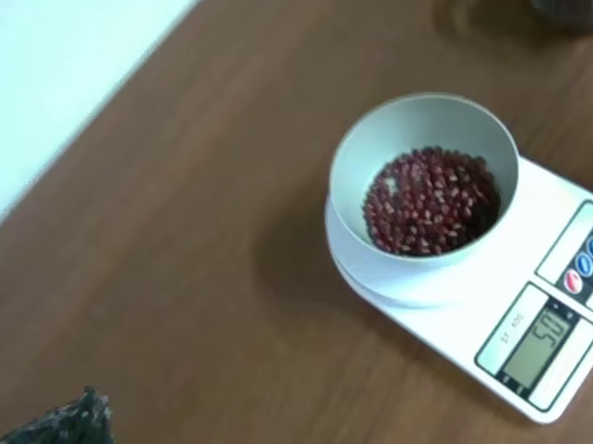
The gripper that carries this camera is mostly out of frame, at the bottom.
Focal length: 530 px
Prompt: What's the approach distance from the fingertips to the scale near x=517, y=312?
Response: approx. 22.4 cm

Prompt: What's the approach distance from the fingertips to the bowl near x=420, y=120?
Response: approx. 30.0 cm

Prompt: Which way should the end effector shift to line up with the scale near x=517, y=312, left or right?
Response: right

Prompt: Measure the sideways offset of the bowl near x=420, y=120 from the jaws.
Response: right 4.1 cm

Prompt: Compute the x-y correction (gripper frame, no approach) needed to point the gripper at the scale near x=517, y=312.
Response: right 10.3 cm / down 12.0 cm

